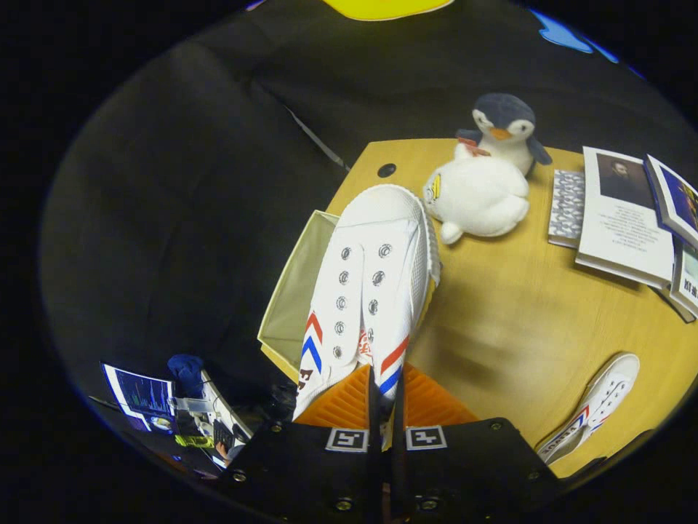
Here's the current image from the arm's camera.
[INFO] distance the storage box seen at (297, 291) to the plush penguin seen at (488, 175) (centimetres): 37
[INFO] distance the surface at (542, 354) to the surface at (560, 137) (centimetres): 54
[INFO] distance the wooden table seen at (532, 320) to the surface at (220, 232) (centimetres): 99
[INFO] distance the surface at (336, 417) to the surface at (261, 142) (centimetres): 99
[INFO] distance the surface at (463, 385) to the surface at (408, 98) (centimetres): 76
